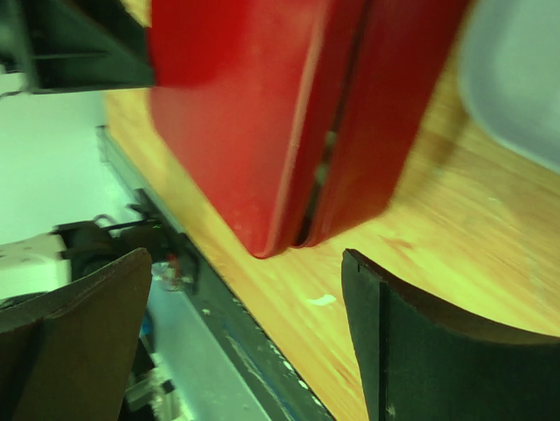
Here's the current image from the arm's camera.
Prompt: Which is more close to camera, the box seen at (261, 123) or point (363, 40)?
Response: Point (363, 40), it seems.

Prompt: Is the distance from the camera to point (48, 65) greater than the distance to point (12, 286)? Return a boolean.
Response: False

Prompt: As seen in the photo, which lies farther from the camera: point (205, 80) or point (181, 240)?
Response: Point (181, 240) is more distant.

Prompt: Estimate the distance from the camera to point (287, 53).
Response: 5.5 inches, roughly.

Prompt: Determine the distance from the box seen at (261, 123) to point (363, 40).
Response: Around 2.2 inches, point to point.

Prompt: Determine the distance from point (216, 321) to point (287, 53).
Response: Best guess: 16.7 inches.

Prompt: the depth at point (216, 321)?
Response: Estimated at 19.7 inches.

